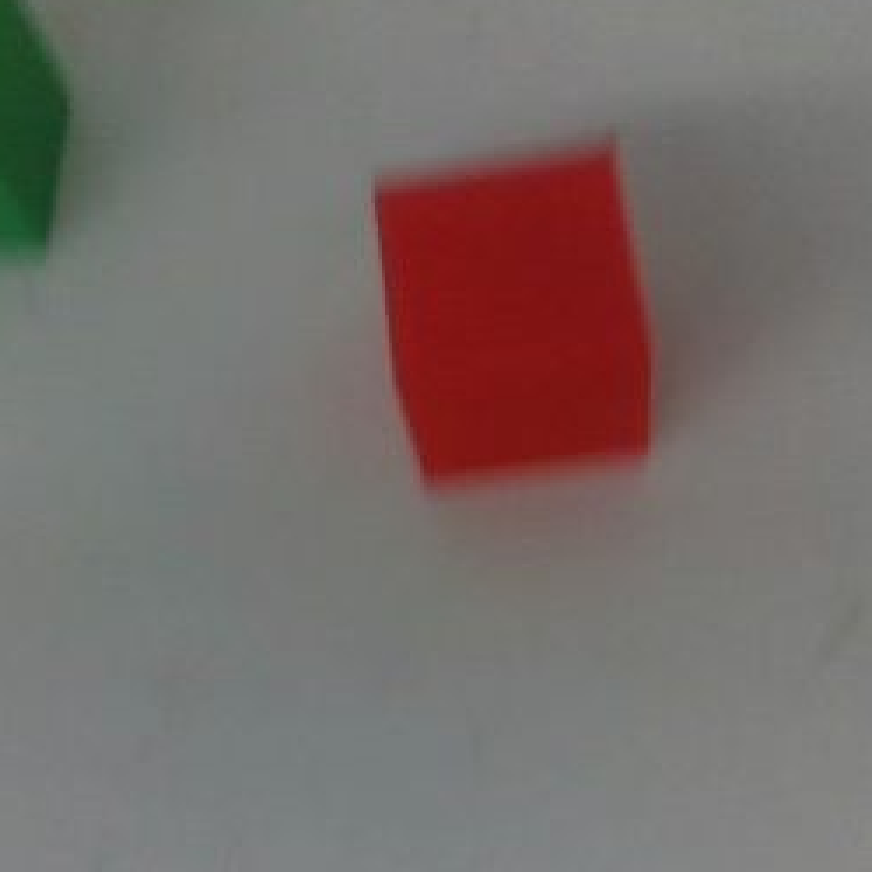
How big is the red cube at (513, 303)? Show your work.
Physical size ~ 6.5 cm
Opposite edges: (493, 161), (538, 470)
Size in pixels = sqrt((538 - 493)**2 + (470 - 161)**2) = 312 px
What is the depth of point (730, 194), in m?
0.363
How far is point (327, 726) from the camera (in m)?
0.327
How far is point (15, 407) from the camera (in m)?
0.369
